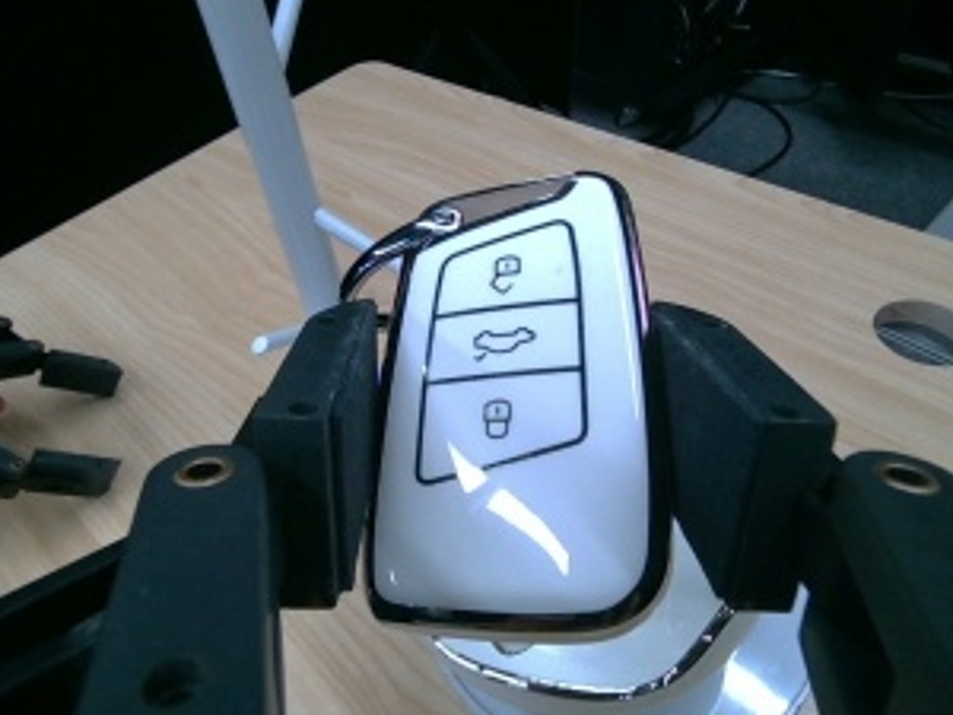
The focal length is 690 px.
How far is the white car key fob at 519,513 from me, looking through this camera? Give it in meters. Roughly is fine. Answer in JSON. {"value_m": 0.09}
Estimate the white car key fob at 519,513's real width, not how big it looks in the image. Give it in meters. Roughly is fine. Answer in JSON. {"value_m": 0.04}
